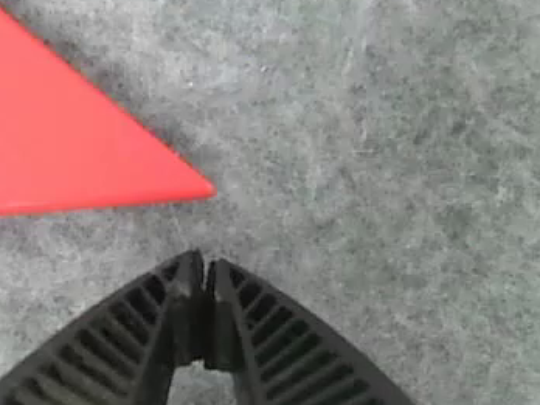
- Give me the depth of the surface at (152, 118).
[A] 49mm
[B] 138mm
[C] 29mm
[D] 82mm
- [B] 138mm
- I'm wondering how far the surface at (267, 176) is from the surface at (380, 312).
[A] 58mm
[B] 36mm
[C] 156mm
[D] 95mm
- [B] 36mm
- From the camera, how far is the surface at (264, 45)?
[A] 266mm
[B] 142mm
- [B] 142mm
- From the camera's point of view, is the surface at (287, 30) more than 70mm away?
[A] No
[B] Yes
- [B] Yes
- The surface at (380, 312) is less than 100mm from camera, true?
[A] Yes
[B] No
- [B] No
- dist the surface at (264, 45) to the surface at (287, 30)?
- 6mm
